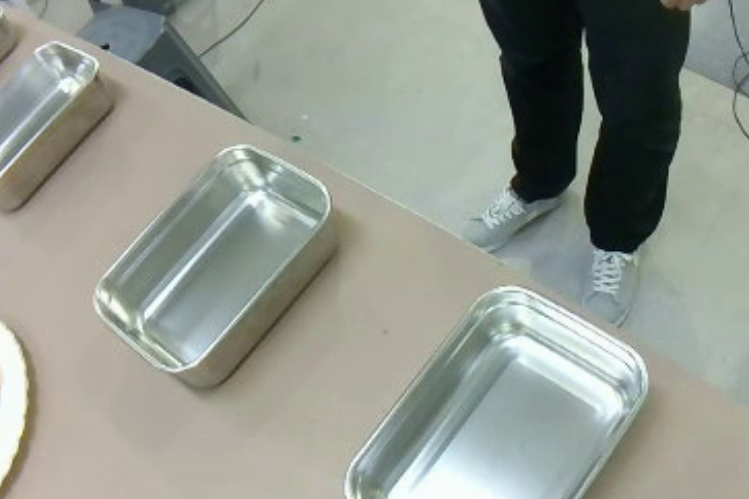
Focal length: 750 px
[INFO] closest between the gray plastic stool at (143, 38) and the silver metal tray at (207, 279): The silver metal tray
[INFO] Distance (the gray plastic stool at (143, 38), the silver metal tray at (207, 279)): 114.7 centimetres
